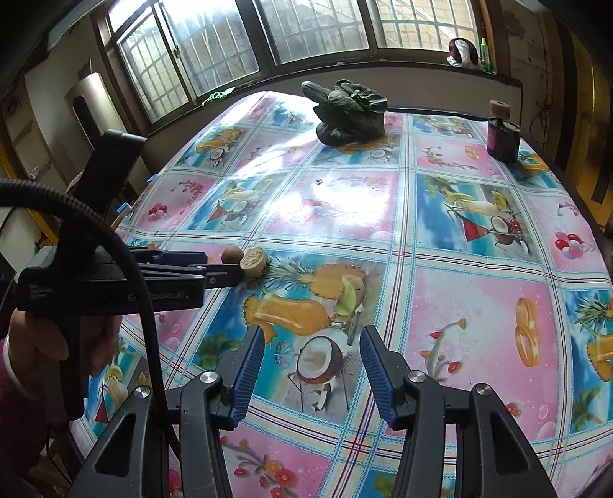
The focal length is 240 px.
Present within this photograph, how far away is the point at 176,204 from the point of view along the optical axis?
1.166 feet

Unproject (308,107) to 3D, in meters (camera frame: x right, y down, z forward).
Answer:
(-0.001, -0.376, 0.443)

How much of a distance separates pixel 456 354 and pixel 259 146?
1.448ft

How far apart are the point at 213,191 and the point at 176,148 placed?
161.8 centimetres

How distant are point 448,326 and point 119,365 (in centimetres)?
30.5

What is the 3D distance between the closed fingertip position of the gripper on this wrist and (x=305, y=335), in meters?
0.03

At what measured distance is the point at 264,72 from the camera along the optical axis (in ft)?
3.37

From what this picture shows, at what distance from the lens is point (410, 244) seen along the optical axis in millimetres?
185

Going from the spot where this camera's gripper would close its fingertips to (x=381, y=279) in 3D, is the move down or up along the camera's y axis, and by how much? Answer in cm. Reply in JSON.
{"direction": "up", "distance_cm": 3.1}

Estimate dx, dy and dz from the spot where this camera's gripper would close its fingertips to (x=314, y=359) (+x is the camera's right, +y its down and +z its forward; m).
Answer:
(0.003, 0.021, 0.019)

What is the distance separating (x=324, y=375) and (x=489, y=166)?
1.121ft

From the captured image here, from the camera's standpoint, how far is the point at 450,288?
0.497 feet

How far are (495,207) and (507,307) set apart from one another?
12.5 centimetres

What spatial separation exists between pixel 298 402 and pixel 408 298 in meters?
0.10

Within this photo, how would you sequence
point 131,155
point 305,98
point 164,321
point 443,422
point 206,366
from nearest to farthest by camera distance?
1. point 443,422
2. point 131,155
3. point 206,366
4. point 164,321
5. point 305,98

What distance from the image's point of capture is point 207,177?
0.37m

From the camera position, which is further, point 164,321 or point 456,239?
point 164,321

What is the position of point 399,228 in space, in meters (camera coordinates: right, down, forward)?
(0.082, -0.039, 0.199)

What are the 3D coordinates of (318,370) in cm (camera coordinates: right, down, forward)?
(0.6, 6.3, 14.3)

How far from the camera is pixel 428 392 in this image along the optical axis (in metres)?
0.07

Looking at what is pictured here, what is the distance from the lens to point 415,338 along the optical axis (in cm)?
13.8

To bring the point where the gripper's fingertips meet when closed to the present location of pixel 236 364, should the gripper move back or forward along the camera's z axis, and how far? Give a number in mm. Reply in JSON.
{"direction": "back", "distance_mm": 46}

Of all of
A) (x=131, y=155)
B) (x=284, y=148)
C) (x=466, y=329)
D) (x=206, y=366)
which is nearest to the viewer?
(x=131, y=155)

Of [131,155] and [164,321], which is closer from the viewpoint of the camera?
[131,155]

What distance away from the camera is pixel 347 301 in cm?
16.9

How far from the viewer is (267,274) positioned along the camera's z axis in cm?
20.4
